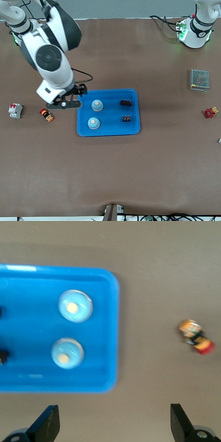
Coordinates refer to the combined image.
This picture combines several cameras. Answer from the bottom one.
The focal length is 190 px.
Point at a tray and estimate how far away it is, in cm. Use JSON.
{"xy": [112, 319], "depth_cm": 37.9}
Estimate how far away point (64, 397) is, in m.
0.459
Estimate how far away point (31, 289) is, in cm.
38.4
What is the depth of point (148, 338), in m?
0.427
